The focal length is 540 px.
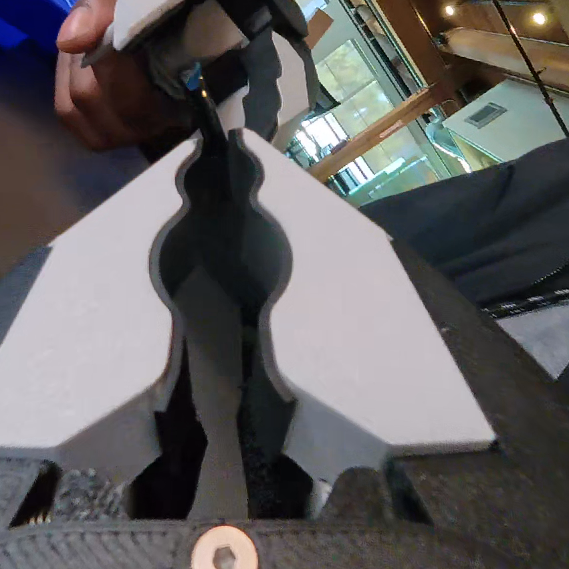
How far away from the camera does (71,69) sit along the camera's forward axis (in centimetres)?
23.1

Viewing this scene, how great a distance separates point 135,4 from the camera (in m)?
0.139

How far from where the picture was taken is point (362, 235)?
9.9 cm

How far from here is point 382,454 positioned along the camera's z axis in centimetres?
7.0

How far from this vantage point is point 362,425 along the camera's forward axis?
7.1cm

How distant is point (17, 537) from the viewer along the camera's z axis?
0.177 feet

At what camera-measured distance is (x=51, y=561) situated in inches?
2.09
